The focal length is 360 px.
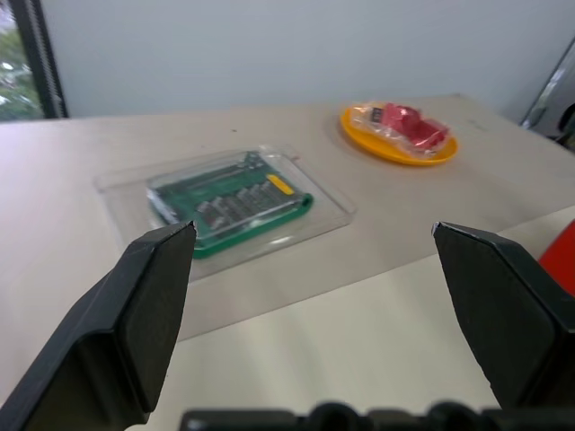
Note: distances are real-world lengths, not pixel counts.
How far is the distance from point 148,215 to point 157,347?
1.009 ft

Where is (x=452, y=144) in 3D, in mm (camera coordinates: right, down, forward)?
(262, -114, 557)

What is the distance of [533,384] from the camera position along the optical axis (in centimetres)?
6.5

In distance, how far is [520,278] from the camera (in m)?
0.068

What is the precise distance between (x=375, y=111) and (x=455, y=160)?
0.484 ft

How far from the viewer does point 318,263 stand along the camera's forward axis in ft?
1.136

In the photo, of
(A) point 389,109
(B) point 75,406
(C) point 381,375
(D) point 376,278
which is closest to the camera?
(B) point 75,406

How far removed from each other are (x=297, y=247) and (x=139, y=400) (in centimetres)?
29.5

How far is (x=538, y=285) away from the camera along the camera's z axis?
0.217ft

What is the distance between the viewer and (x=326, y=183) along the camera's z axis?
1.473 ft

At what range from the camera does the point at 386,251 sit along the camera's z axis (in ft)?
1.218

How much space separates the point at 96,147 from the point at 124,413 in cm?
43.3

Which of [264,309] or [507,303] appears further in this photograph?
[264,309]

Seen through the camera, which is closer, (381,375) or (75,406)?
(75,406)

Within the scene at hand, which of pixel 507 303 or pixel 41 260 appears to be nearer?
pixel 507 303

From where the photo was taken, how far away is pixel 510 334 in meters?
0.070

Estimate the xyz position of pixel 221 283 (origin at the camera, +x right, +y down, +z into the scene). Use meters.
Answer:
(-0.058, 0.059, 0.312)

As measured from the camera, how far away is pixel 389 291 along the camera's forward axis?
33.0 cm

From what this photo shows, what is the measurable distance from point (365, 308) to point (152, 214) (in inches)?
8.95

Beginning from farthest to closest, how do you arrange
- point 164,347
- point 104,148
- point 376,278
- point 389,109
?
1. point 389,109
2. point 104,148
3. point 376,278
4. point 164,347

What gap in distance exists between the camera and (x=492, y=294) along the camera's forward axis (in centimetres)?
7.6

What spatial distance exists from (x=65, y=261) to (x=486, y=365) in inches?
12.82

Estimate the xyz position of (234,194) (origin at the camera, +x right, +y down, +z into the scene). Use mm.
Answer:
(-54, -23, 370)
